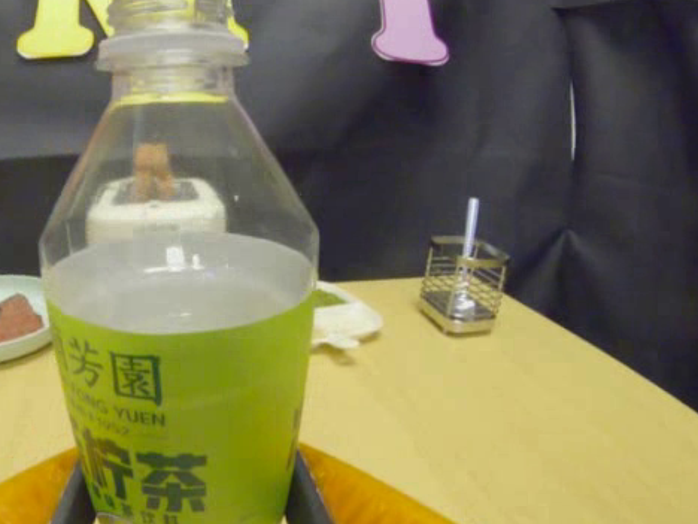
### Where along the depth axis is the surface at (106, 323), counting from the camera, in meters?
0.081

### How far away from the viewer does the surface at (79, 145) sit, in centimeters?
55.9

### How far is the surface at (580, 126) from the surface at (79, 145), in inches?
39.6

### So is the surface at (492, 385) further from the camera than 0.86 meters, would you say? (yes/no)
no

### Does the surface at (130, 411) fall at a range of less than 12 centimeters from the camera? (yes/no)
yes

